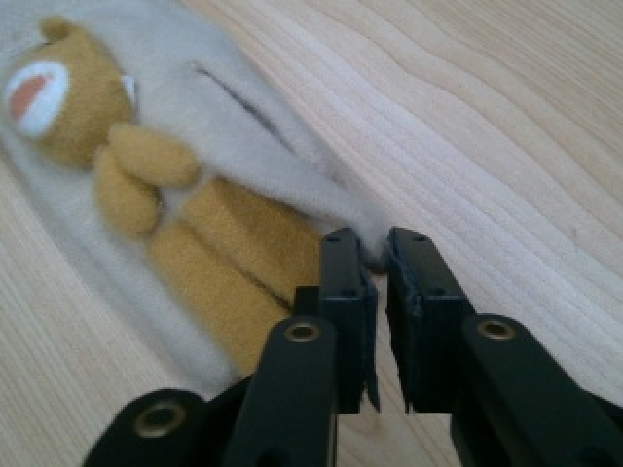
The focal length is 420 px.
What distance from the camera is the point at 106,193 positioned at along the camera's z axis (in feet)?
0.44

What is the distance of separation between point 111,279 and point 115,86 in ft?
0.20

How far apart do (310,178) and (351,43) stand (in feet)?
0.34

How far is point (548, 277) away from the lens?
15.1cm

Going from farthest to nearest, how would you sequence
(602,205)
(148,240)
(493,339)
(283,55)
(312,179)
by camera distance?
1. (283,55)
2. (602,205)
3. (148,240)
4. (312,179)
5. (493,339)

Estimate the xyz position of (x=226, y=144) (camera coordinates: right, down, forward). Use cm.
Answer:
(-2.6, -2.7, 13.2)

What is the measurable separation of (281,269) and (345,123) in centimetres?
8.8

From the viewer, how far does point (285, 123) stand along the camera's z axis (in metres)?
0.13

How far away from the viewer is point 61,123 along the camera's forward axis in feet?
0.43

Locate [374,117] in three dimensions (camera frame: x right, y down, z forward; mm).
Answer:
(27, -49, 178)

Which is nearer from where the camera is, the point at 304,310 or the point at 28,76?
the point at 304,310

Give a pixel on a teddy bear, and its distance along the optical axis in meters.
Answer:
(217,242), 0.132 meters

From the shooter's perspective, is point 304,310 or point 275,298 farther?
point 275,298

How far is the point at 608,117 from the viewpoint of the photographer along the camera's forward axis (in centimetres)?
16.9

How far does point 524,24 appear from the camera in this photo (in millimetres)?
187

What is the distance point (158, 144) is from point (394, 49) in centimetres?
11.6

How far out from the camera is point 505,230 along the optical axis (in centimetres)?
15.8

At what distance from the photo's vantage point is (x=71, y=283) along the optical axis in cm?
16.6
